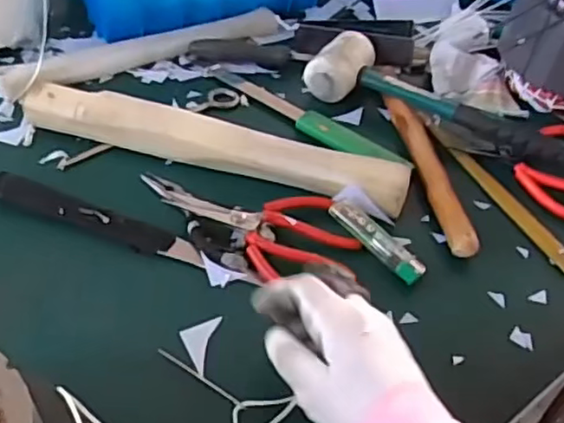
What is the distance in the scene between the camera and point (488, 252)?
1.667ft

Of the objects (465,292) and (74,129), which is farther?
(74,129)

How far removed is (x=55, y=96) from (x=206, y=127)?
0.136 metres

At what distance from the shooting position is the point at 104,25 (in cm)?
65.4

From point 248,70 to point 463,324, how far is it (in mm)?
341

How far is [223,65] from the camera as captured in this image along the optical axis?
657 millimetres

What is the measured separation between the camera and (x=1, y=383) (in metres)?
0.277

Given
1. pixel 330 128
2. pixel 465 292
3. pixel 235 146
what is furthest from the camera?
pixel 330 128

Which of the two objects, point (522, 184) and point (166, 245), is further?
point (522, 184)

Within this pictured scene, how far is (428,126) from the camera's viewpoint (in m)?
0.611

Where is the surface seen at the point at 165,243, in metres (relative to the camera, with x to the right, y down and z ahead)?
(-0.088, 0.024, 0.488)

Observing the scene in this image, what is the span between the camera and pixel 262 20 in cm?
69.2

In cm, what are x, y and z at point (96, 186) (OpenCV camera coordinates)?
(-15.0, -2.0, 52.0)

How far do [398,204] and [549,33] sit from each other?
22.7 cm

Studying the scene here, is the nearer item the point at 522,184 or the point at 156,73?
the point at 522,184

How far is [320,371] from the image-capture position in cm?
34.2

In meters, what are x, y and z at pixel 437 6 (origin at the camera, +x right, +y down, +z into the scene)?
(0.179, -0.237, 0.740)

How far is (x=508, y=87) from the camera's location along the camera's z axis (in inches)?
25.55

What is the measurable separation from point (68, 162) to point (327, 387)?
12.71 inches

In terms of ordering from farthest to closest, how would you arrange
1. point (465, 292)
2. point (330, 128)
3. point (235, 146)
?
point (330, 128) → point (235, 146) → point (465, 292)

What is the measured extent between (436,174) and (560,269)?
0.123 m

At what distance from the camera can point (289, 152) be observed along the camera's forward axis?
0.530 metres

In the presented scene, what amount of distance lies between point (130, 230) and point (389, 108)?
277mm
